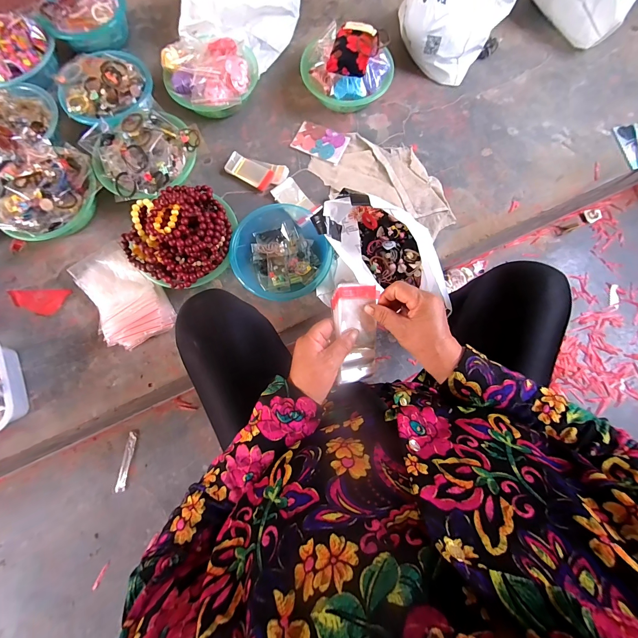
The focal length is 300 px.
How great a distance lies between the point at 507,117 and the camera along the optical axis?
0.858 metres

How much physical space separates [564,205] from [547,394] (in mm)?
754

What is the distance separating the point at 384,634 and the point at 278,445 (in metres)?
0.195

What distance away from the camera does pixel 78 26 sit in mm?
803

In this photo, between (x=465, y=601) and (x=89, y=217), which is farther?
(x=89, y=217)

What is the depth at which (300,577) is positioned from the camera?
0.656 ft

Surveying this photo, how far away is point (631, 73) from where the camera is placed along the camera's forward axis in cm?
91.9

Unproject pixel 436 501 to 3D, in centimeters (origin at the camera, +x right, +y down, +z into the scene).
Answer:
(8.4, 13.1, 21.6)

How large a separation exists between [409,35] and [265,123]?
0.472 m

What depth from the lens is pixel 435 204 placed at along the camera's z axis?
78.3 centimetres

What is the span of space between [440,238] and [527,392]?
1.753 feet

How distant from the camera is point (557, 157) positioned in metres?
0.831

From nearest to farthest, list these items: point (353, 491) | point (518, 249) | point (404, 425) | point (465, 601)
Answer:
point (465, 601) → point (353, 491) → point (404, 425) → point (518, 249)

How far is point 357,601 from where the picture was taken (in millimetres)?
170

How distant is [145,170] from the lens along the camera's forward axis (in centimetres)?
70.0

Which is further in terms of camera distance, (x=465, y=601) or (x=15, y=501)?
(x=15, y=501)

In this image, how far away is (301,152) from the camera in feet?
2.662

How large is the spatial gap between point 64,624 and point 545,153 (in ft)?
5.828

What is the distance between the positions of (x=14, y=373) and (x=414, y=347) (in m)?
0.823

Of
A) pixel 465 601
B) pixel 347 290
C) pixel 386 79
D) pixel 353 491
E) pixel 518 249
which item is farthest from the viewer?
pixel 518 249

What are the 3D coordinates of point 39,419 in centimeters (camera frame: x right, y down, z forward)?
(-62.4, 22.5, 67.5)

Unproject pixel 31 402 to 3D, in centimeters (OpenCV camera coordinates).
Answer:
(-64.8, 18.9, 68.2)

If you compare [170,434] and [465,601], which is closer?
[465,601]
